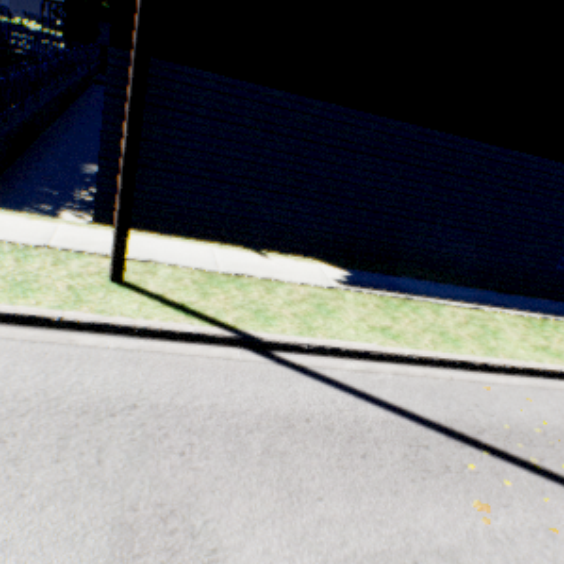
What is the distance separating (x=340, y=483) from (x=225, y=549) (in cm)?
125

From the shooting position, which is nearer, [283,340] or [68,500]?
[68,500]

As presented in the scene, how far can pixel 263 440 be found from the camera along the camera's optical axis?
204 inches

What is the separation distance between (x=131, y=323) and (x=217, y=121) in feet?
22.3

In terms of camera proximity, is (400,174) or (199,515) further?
(400,174)

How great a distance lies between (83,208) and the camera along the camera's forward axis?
1430 cm

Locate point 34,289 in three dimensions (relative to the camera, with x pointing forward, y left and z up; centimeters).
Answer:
(694, 267, -13)

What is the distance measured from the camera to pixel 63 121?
24660mm

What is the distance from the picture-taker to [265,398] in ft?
19.3

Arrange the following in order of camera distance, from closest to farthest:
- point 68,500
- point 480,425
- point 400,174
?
point 68,500, point 480,425, point 400,174

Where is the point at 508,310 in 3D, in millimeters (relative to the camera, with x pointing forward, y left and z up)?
(10193, -3976, -525)

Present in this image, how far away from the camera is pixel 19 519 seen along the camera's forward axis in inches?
152

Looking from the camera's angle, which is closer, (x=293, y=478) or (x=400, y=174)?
(x=293, y=478)

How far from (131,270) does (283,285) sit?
212 cm

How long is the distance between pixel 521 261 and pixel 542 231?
34.7 inches

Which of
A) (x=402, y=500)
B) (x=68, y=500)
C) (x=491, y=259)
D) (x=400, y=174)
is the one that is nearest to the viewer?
(x=68, y=500)

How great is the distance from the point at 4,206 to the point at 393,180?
26.7 feet

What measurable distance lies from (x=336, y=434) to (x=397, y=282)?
5235mm

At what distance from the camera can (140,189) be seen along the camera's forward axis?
12596mm

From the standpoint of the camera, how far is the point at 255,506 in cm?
435

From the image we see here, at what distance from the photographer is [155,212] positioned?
12806 millimetres

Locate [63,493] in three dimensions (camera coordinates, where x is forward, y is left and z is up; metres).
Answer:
(4.14, 1.47, -1.45)

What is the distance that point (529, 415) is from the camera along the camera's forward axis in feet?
22.0
